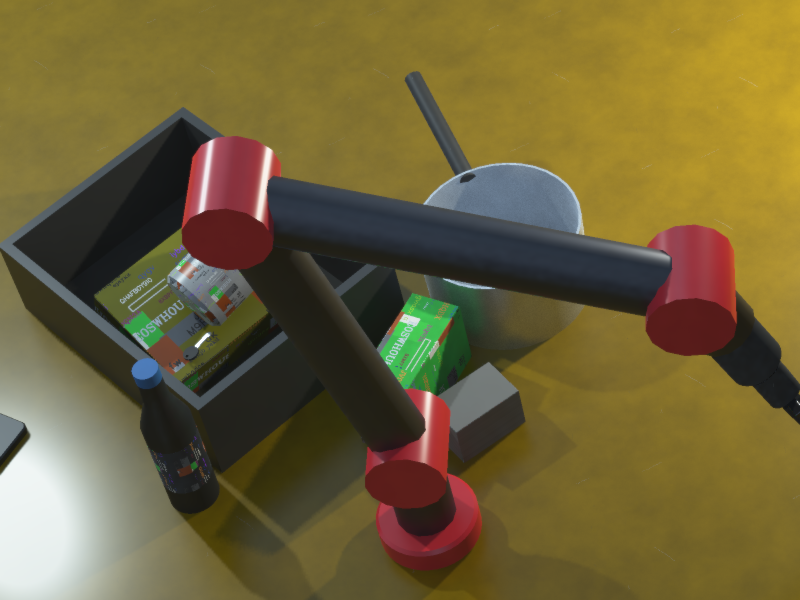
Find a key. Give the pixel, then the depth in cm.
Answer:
(194,350), 300.6 cm

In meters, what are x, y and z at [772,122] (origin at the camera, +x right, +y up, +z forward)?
(0.467, 0.222, 3.188)

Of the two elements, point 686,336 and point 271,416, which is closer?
point 686,336

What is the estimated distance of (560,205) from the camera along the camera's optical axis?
3.068 meters

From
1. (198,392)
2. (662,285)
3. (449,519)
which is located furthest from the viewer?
(198,392)

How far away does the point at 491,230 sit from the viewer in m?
2.475

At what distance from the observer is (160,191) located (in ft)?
10.669

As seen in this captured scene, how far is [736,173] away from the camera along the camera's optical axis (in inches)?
123.71

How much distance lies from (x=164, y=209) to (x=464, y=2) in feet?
1.670

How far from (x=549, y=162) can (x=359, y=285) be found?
1.203 feet

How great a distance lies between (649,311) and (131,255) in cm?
94.9

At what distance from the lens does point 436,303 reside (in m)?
2.966

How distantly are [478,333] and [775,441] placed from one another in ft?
1.247

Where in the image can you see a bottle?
(174, 442)

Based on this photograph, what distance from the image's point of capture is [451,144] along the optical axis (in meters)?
3.089

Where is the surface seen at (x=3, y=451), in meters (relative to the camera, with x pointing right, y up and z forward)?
(-0.474, -0.181, 3.044)

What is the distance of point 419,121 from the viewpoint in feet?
10.829

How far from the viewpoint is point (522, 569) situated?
2813 millimetres

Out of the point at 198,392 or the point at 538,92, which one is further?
the point at 538,92
